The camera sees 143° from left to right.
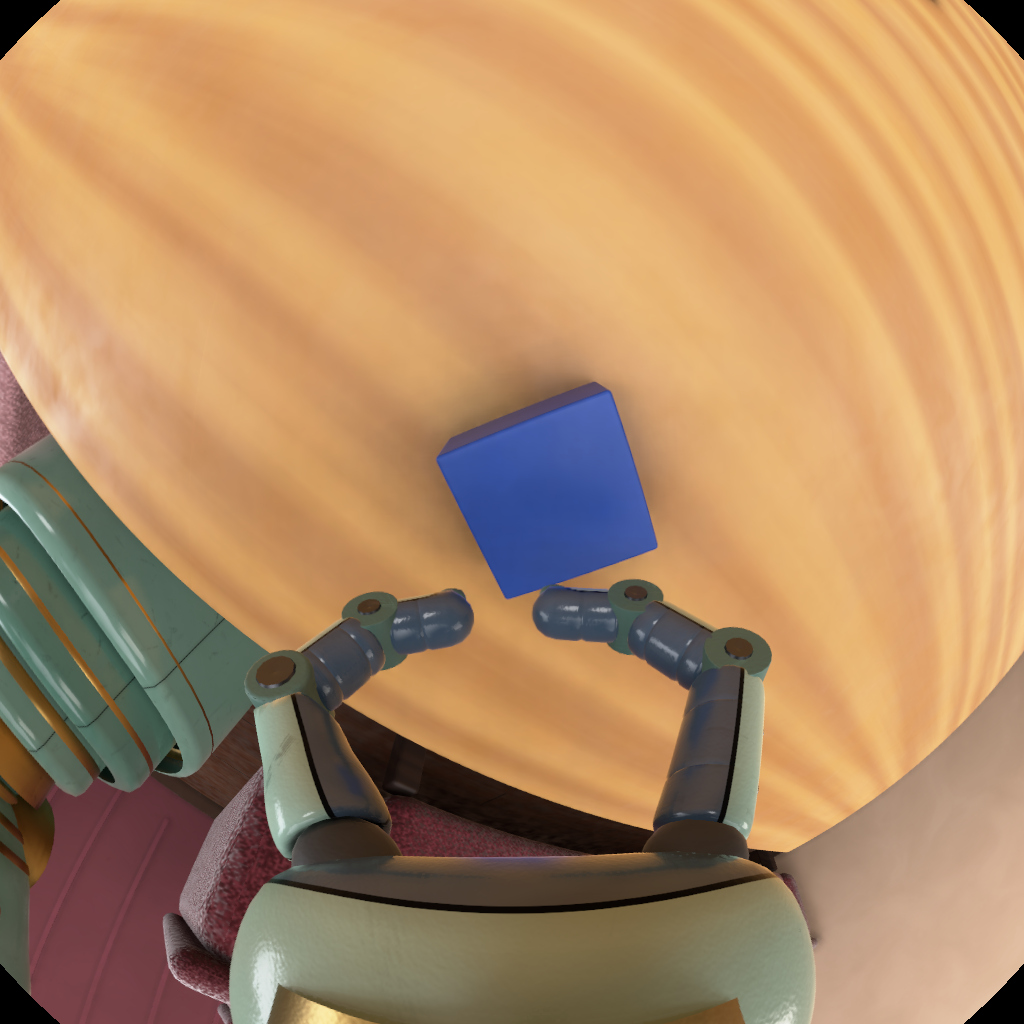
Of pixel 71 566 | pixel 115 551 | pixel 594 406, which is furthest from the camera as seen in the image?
pixel 115 551

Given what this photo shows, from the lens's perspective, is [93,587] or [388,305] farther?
[93,587]

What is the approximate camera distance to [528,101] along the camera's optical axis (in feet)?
0.237

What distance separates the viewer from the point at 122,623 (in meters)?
0.151

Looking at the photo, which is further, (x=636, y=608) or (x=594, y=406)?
(x=594, y=406)

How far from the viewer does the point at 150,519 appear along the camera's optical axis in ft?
0.420

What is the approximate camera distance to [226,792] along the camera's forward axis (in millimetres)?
1264

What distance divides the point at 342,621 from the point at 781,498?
133 mm

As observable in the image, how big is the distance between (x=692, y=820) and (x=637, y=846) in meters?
1.874

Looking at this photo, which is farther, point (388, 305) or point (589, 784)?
point (589, 784)

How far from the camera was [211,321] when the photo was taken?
9.8 cm

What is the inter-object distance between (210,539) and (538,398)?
0.436ft

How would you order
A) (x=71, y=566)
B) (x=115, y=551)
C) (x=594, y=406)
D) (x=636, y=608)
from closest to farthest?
(x=636, y=608) → (x=594, y=406) → (x=71, y=566) → (x=115, y=551)

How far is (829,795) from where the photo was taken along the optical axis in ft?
0.743

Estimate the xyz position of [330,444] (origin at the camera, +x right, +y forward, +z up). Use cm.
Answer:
(-5.5, 11.5, 2.0)

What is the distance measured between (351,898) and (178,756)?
0.440 m

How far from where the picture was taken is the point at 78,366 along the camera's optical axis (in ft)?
0.326

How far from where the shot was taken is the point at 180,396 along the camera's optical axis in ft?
0.352

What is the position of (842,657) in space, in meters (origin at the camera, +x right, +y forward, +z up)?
(0.164, 0.149, -0.072)

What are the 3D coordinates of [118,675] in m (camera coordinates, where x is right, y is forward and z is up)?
(-0.240, 0.154, -0.100)

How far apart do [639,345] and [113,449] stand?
0.205m

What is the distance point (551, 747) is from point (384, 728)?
910 millimetres

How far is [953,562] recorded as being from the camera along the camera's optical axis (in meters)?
0.127
